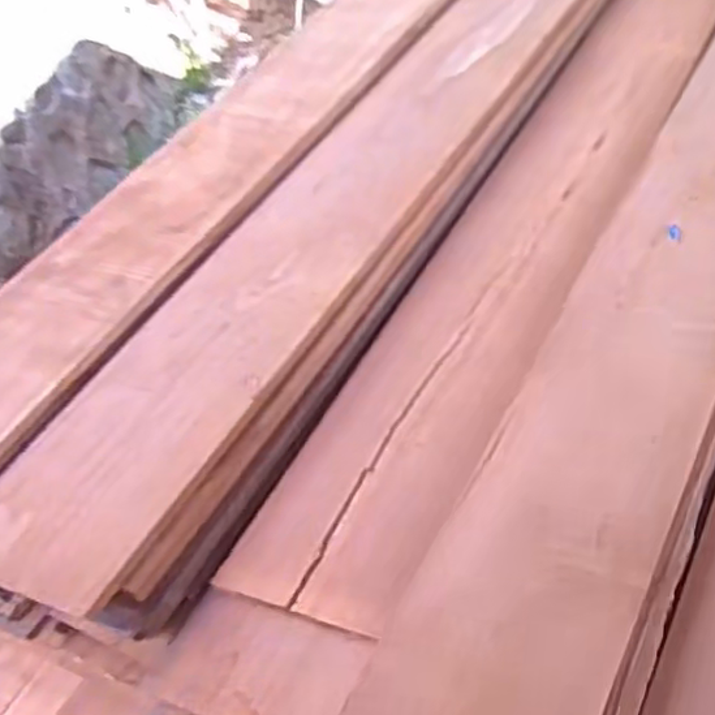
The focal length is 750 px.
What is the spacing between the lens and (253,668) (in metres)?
0.670

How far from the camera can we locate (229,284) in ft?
3.038

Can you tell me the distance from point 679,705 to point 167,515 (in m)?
0.486

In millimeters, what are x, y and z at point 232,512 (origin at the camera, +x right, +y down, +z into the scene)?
(-116, 157, 775)

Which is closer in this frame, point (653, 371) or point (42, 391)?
point (653, 371)

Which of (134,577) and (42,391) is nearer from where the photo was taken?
(134,577)

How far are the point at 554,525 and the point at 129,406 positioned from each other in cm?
44.9

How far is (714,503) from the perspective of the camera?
2.207ft

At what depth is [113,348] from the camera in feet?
2.995

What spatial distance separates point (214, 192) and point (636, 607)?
74.8 centimetres

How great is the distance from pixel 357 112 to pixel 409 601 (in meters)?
0.744

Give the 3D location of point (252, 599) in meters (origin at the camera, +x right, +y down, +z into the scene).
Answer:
(-0.092, 0.224, 0.706)

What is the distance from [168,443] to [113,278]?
0.285 meters

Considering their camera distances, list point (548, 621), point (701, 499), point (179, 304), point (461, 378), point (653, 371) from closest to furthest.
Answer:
1. point (548, 621)
2. point (701, 499)
3. point (653, 371)
4. point (461, 378)
5. point (179, 304)

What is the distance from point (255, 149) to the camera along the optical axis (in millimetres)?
1100

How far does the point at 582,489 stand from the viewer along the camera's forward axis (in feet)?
2.146

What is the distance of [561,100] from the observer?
114.3 cm

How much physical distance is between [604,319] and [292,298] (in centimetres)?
34.3

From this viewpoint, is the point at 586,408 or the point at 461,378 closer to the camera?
the point at 586,408

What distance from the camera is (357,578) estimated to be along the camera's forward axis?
689 mm

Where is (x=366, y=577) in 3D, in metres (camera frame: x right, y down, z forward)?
(0.010, 0.203, 0.687)

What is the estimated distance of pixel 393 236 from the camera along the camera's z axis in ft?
3.061

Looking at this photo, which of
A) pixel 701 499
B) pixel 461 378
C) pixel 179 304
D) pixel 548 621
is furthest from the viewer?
pixel 179 304
